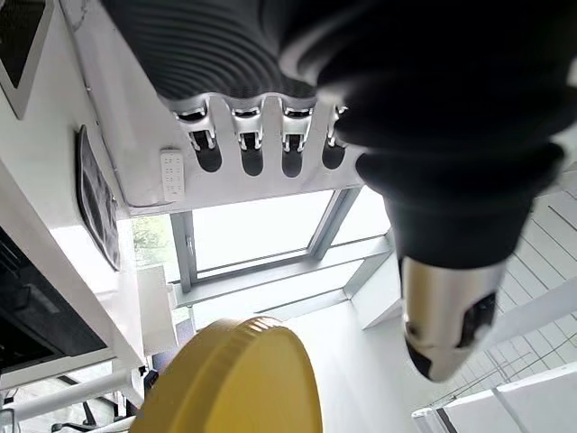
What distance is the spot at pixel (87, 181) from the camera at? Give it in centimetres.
50.5
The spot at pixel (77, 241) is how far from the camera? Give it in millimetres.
428
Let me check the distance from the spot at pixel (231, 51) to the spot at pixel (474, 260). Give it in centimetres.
7.1
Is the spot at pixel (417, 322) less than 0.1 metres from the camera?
yes
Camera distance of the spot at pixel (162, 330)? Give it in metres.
0.942
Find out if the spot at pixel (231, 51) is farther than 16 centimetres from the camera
no
